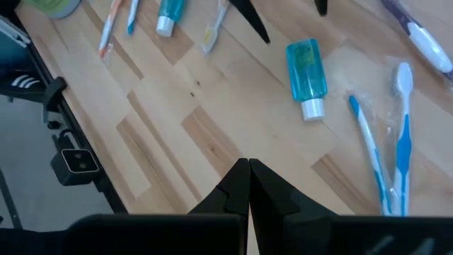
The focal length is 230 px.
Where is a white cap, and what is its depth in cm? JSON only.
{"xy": [312, 105], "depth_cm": 24.7}
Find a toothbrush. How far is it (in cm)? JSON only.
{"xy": [425, 42], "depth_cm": 22.4}
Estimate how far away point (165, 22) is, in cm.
32.8
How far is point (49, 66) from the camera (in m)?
0.430
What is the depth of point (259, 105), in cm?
28.4
